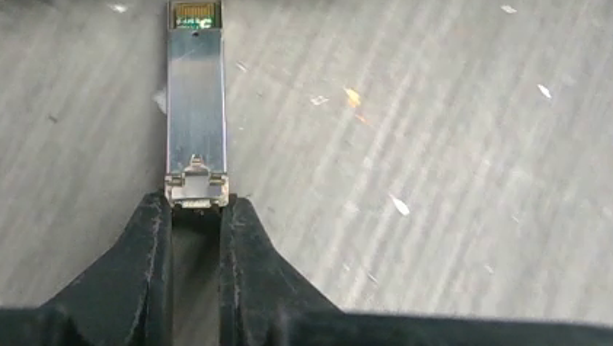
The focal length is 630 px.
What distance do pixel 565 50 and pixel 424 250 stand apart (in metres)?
0.066

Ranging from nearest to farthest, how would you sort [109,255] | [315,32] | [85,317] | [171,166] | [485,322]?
[485,322] → [85,317] → [109,255] → [171,166] → [315,32]

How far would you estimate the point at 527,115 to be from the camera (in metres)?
0.170

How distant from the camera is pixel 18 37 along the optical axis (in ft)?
0.482

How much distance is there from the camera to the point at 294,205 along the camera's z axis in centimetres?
15.6

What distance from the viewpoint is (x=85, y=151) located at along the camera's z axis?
0.147m

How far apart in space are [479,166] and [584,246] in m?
0.032

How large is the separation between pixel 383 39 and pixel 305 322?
13.9 cm

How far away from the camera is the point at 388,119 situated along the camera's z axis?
163mm

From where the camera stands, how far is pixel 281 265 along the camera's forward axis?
0.100m

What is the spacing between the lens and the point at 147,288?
8.8cm

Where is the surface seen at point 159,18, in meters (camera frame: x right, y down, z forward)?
(-0.037, -0.039, 0.154)

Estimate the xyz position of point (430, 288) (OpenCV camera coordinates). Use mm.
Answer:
(29, 28, 160)

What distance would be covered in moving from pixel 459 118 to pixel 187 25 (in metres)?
0.073

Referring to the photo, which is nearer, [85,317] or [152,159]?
[85,317]

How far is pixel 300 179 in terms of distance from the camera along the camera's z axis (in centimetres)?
15.7

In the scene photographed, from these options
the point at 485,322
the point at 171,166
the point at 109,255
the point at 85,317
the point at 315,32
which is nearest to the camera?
the point at 485,322

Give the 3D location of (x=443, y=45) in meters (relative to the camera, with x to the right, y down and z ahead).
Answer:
(0.035, -0.033, 0.168)

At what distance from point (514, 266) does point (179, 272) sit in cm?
9.9

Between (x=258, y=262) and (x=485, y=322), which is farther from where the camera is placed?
(x=258, y=262)

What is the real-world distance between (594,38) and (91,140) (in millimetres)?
133

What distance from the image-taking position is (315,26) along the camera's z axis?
0.533ft
